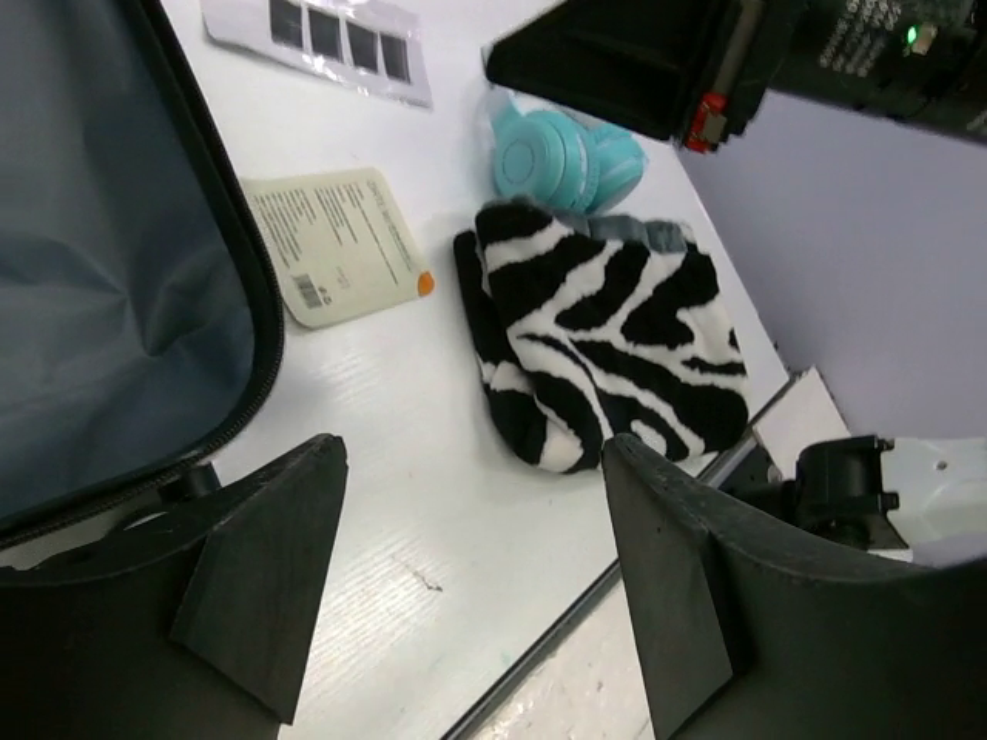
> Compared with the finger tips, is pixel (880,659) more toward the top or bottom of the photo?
Bottom.
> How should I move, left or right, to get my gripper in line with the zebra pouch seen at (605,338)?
Right.
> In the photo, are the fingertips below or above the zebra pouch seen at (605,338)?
Below.
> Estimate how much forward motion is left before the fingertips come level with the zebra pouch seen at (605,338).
229 mm.
